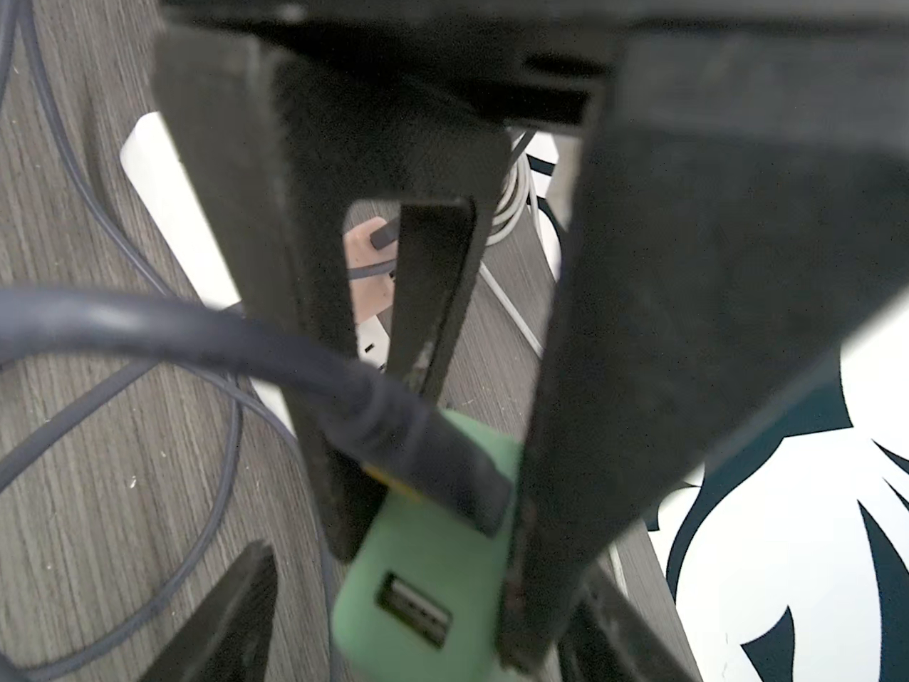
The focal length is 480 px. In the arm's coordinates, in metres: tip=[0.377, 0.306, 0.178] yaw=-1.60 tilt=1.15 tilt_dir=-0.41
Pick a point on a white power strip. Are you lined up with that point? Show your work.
White power strip: at (149, 155)
Where the gripper would land, going straight down: (176, 580)
Offset right in the picture ≈ -0.065 m
Offset up in the picture ≈ 0.161 m
Picture right, in the arm's axes = (cos(yaw), sin(yaw)) = (cos(-1.60), sin(-1.60)) = (-0.029, -1.000)
Picture up, in the arm's axes = (-sin(yaw), cos(yaw)) = (1.000, -0.029)
Move = offset right · picture right + offset up · picture up = -0.065 · (-0.029, -1.000) + 0.161 · (1.000, -0.029) = (0.163, 0.060) m
Goal = tip + move = (0.377, 0.306) + (0.163, 0.060) = (0.540, 0.366) m
Length of the move = √(0.163² + 0.060²) = 0.174 m
Lined up (within 0.02 m)? 0.174 ≥ 0.02, so no
